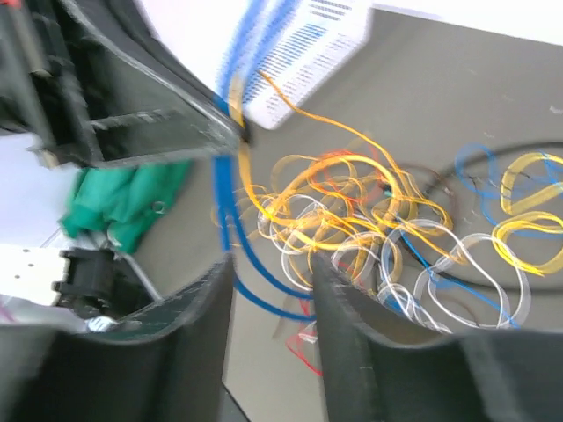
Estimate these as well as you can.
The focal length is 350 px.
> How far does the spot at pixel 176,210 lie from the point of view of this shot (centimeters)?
about 65.2 centimeters
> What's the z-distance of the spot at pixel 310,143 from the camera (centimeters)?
about 60.4 centimeters
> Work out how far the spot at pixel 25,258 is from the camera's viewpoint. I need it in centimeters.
about 43.5 centimeters
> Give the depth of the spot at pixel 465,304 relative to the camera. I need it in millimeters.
about 401 millimeters
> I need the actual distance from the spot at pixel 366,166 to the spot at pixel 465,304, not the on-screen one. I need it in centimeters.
about 24.1 centimeters
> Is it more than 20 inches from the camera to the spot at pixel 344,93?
yes
